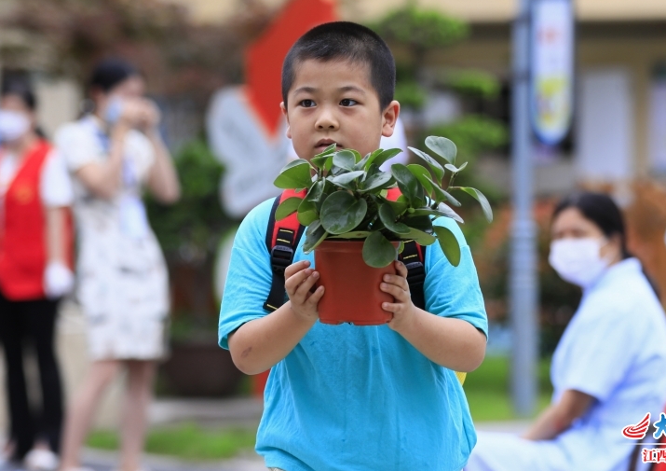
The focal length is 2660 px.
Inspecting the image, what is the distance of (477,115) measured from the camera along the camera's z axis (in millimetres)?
38656

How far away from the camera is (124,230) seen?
510 inches

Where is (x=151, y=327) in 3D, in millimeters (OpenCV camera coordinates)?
(-877, 445, 12848)

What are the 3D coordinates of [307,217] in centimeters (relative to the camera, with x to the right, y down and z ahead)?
(-5, -3, 494)

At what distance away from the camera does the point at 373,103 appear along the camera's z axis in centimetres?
553

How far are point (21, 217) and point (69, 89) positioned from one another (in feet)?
39.2

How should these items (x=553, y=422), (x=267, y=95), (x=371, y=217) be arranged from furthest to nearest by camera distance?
1. (x=267, y=95)
2. (x=553, y=422)
3. (x=371, y=217)

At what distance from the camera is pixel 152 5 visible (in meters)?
22.8

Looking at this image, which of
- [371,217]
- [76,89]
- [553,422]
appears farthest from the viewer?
[76,89]

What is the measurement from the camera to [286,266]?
5408 mm

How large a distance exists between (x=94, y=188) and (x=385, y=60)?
736 cm

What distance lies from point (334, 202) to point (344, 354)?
63cm

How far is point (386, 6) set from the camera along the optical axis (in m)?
35.4

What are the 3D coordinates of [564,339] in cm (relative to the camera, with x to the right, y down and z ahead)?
(81, 36, 927)

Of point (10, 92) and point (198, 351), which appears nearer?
point (10, 92)

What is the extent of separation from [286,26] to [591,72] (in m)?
23.5

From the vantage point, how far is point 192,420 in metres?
18.6

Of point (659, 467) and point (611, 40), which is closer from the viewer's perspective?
point (659, 467)

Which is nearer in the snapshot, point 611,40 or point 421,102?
point 421,102

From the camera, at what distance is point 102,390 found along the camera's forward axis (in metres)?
12.6

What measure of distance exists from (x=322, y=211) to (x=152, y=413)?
14.2 m

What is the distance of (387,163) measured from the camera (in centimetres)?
610

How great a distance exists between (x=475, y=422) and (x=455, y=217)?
511 inches
